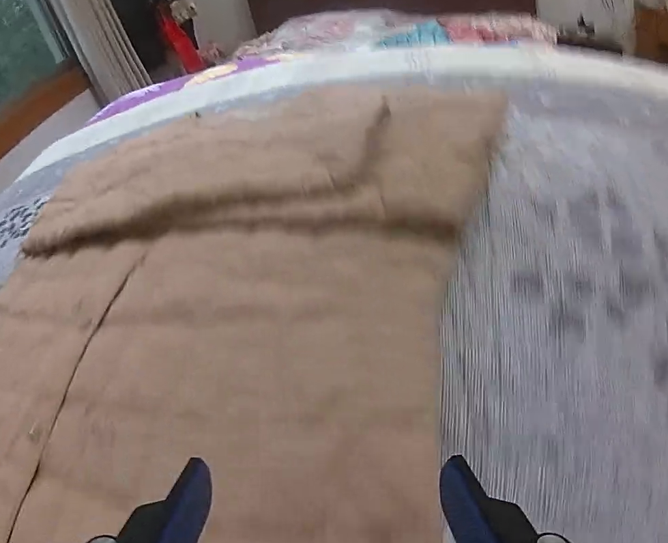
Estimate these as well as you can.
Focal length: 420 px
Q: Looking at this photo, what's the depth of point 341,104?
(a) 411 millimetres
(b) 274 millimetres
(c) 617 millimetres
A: (a) 411 millimetres
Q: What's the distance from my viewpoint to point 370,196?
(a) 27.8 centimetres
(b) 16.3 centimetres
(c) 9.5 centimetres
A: (a) 27.8 centimetres
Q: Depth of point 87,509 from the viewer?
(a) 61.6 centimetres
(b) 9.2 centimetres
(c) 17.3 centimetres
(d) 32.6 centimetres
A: (c) 17.3 centimetres
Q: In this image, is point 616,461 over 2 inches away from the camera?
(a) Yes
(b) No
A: (a) Yes
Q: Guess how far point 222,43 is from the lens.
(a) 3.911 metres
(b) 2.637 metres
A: (b) 2.637 metres
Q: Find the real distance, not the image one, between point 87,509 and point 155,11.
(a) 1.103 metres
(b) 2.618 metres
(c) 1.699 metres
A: (b) 2.618 metres
